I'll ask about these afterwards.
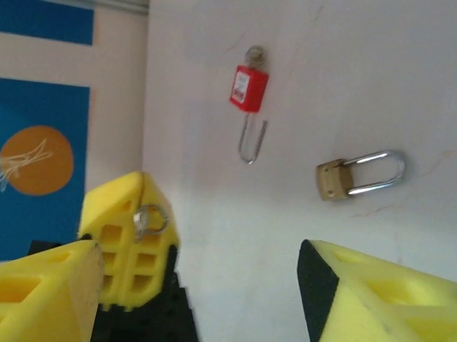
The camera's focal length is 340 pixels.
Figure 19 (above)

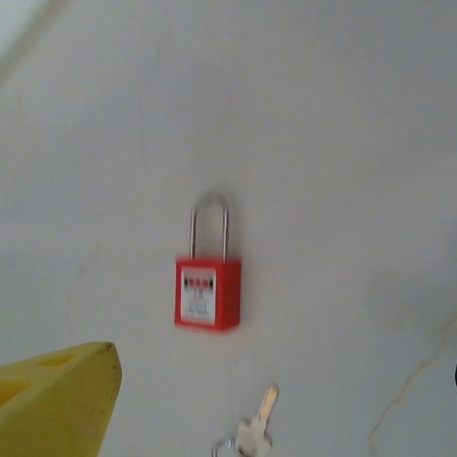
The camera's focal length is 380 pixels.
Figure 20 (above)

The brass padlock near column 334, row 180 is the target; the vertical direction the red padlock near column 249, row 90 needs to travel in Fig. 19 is down.
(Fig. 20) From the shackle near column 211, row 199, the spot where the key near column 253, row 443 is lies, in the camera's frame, 0.03 m right, 0.16 m down and 0.02 m back.
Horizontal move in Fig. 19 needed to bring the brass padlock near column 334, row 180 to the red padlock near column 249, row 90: left.
